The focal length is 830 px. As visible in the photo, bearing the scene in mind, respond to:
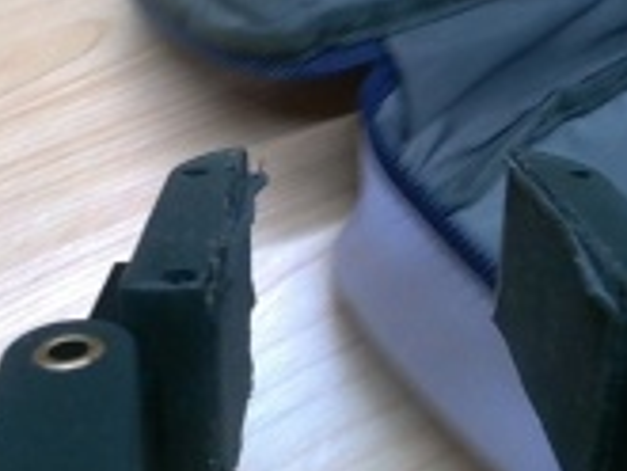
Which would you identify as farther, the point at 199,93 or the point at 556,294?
the point at 199,93

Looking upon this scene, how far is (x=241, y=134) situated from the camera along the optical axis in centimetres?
21.2

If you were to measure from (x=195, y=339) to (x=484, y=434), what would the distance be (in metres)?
0.093

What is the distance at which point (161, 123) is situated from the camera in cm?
21.2

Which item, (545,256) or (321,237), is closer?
(545,256)

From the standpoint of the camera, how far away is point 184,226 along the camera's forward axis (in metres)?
0.086

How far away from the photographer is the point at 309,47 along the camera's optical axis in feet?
0.581

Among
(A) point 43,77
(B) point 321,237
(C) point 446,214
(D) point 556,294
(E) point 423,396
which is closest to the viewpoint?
(D) point 556,294

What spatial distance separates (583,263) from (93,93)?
0.540 feet

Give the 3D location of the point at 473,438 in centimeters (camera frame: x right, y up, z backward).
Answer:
(3.0, -3.8, -15.9)

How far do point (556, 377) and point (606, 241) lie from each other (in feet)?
0.053

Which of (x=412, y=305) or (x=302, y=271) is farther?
(x=302, y=271)

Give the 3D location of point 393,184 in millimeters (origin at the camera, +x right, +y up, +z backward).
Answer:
(15, 10, -155)

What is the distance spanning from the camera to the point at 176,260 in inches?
3.12

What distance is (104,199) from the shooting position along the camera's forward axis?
0.646ft

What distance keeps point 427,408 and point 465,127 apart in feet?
0.230

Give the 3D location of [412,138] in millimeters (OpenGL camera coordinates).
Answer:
(23, 23, -195)

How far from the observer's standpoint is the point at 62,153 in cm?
20.4

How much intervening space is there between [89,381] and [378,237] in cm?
10.1

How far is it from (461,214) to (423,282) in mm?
49

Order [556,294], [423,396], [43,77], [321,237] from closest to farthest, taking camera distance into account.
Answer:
[556,294]
[423,396]
[321,237]
[43,77]

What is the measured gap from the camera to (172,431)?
0.258 ft

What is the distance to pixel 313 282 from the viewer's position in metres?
0.189
